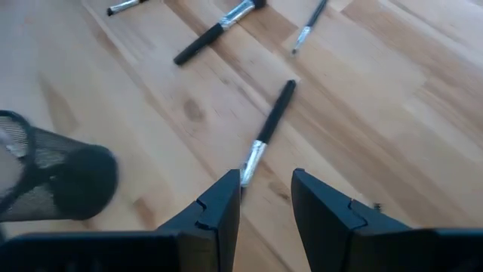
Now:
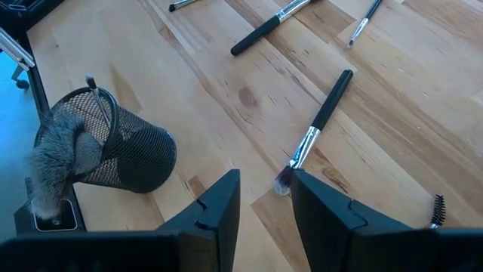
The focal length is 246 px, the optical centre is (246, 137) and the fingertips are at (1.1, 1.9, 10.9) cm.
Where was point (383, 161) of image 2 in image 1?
[326, 172]
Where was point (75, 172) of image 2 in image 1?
out of view
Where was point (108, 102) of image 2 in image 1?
[19, 124]
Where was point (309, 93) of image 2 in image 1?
[255, 104]
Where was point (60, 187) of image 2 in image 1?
out of view
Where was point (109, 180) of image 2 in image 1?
[43, 209]
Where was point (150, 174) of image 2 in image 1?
[90, 200]
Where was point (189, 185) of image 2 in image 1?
[134, 208]
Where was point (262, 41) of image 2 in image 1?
[206, 49]
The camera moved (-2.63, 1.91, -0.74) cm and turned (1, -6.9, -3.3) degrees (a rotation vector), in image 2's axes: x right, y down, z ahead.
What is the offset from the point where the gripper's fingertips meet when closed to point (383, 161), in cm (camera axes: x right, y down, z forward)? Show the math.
In image 1: (326, 172)
Lens distortion: small
Corrected for the turn = (326, 172) rotated by (-1, 6.9, 3.3) degrees = (358, 184)
Shift in x = 358 - 383 = -25 px
Pixels from centre = 358 - 246 = 112 px
Depth = (focal length * move right - pixels from centre * move ahead) / shift = (246 * (-2.63) - 112 * (-0.74)) / (-25) = (-646.98 - (-82.88)) / (-25) = -564.1 / (-25) = 22.6 cm
Right of the camera = (x - centre x) * depth / focal length = (383 - 246) * 22.6 / 246 = 12.6 cm
Down from the camera = (y - centre y) * depth / focal length = (161 - 137) * 22.6 / 246 = 2.2 cm
From the fingertips = (right, down, depth) - fingertips = (12.6, 2.2, 22.6) - (1.1, 1.9, 10.9) = (11.5, 0.3, 11.7) cm
Between the fingers? no
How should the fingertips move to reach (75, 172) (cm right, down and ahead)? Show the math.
In image 1: out of view, so can't triangulate
Depth by eye: about 18.7 cm
Right of the camera: about -13.2 cm
Down from the camera: about 2.7 cm
From the fingertips = (right, down, depth) - fingertips = (-13.2, 2.7, 18.7) - (1.1, 1.9, 10.9) = (-14.3, 0.8, 7.8) cm
Between the fingers? no
